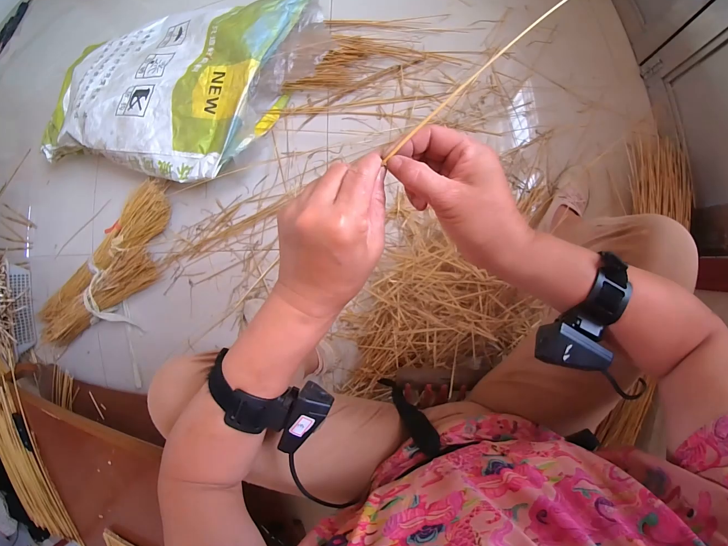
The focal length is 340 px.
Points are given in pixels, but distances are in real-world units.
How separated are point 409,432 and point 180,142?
0.747 metres

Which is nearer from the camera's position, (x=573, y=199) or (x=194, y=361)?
(x=194, y=361)

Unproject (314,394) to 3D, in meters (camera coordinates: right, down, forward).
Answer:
(-0.042, 0.102, 0.270)

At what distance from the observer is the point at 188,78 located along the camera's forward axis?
63.4 cm

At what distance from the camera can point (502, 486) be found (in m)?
0.226

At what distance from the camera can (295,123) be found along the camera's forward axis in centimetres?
71.8

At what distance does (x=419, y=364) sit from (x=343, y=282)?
1.435 ft

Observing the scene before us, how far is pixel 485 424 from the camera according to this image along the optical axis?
0.372 metres

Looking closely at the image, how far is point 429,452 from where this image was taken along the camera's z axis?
0.360m

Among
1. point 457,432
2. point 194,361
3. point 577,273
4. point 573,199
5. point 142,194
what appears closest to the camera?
point 577,273

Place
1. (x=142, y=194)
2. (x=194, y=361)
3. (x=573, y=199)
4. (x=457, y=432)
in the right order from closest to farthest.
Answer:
(x=194, y=361) < (x=457, y=432) < (x=573, y=199) < (x=142, y=194)

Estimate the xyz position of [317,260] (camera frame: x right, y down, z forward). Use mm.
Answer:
(-30, -8, 220)

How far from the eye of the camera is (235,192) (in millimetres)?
744

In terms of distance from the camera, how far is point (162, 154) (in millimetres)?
653

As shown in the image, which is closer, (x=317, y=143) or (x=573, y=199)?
(x=573, y=199)

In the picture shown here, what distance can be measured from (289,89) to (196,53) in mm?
287

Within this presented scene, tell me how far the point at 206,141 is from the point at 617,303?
78.7cm

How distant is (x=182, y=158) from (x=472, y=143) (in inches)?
26.94

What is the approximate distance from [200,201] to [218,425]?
660 mm

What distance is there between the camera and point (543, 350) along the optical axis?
0.237m

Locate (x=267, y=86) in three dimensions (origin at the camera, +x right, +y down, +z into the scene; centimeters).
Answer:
(-22.3, -41.6, 65.8)

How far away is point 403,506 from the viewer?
0.238m
